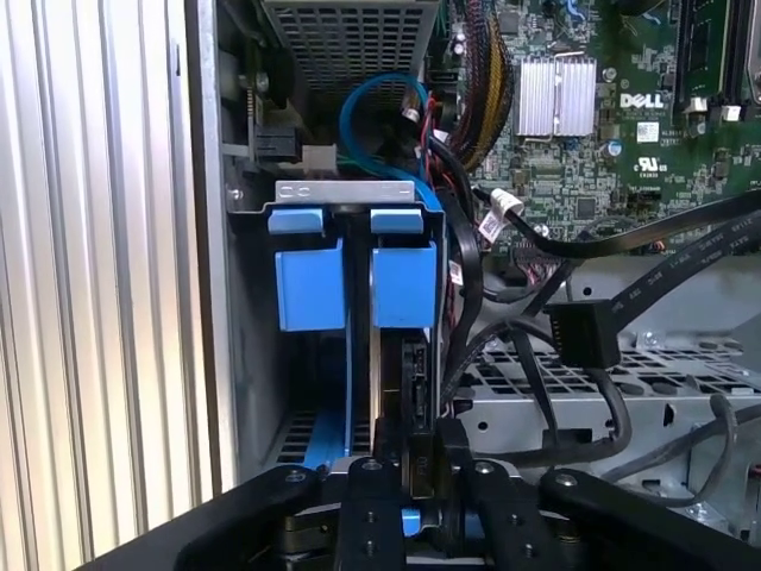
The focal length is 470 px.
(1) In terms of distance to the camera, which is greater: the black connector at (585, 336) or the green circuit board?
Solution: The green circuit board is deeper.
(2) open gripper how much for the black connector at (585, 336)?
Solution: Somewhere near 13 mm.
